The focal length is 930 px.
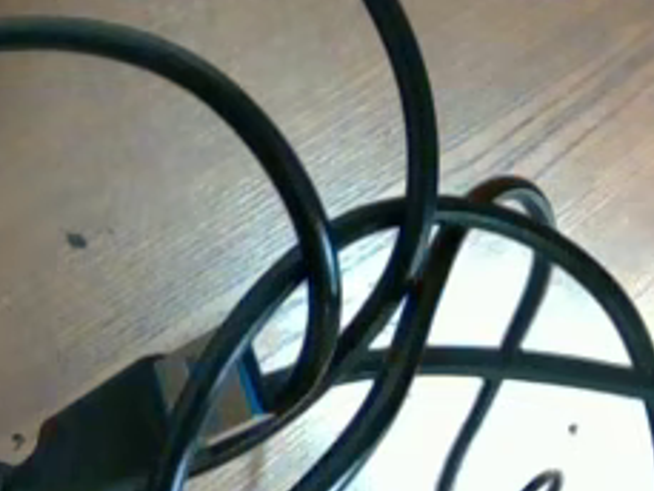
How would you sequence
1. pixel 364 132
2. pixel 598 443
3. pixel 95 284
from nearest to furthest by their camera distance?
pixel 95 284 < pixel 364 132 < pixel 598 443

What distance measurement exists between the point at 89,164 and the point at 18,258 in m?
0.035

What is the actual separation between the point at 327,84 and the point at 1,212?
11.9 cm

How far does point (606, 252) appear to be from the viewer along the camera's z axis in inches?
15.82

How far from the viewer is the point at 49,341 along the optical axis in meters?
0.263

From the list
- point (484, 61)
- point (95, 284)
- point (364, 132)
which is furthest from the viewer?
point (484, 61)

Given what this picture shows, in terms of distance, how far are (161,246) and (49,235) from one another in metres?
0.036

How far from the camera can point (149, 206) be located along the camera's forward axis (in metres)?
0.281

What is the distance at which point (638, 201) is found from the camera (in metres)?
0.411

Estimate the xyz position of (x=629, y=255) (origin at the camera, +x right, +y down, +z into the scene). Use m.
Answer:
(0.121, 0.005, 0.410)

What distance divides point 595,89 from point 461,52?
0.230 feet

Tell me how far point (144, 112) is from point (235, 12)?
0.045 meters

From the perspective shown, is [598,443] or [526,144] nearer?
[526,144]

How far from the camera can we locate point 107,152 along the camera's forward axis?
272 mm

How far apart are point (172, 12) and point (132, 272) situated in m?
0.079

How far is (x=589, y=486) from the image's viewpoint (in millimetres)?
403

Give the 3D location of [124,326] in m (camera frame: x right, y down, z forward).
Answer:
(-0.062, 0.025, 0.277)

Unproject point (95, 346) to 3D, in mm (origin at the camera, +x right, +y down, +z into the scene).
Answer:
(-70, 30, 271)

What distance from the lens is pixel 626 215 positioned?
0.408 meters

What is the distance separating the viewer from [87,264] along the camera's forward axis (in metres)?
0.269

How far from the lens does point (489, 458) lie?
0.369 metres

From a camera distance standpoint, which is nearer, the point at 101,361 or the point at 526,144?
the point at 101,361

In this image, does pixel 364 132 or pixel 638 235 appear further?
pixel 638 235
